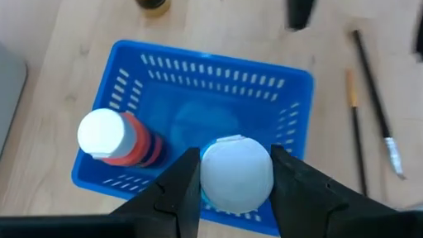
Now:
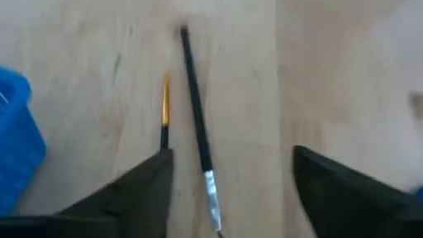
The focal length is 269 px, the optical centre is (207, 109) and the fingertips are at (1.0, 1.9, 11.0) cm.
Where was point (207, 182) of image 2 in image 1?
[388, 143]
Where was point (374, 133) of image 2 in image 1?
out of view
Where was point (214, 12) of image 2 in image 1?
[374, 15]
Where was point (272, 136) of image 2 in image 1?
out of view
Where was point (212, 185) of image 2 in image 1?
[391, 145]
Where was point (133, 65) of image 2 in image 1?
[323, 63]
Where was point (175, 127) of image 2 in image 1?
[360, 106]
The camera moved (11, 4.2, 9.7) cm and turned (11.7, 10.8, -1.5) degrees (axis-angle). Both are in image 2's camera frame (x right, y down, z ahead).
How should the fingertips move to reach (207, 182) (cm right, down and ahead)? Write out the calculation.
Same point in image 1: (388, 143)
Lens distortion: small
Corrected for the turn = (388, 143) rotated by (-11.7, -10.8, 1.5) degrees = (327, 199)
Shift in x = 327 − 207 = 120 px
Pixels from centre = 327 − 207 = 120 px
Depth = (focal length × move right − pixels from centre × move ahead) ÷ shift = (269 × 11 − 120 × 9.7) ÷ 120 = (2959 − 1164) ÷ 120 = 1795 ÷ 120 = 15.0 cm
Right of the camera = (x − centre x) × depth ÷ focal length = (207 − 207) × 15.0 ÷ 269 = 0.0 cm
Down from the camera = (y − centre y) × depth ÷ focal length = (182 − 109) × 15.0 ÷ 269 = 4.1 cm
Offset = (right, down, depth) − fingertips = (0.0, 4.1, 15.0) − (1.0, 1.9, 11.0) = (-1.0, 2.2, 4.0) cm
Between the fingers? no
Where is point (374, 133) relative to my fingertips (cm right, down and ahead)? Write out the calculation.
Same point in image 1: out of view, so can't triangulate
Depth ≈ 17.1 cm
Right of the camera ≈ 10.8 cm
Down from the camera ≈ 1.6 cm
Offset = (right, down, depth) − fingertips = (10.8, 1.6, 17.1) − (1.0, 1.9, 11.0) = (9.8, -0.3, 6.1) cm
Between the fingers? no
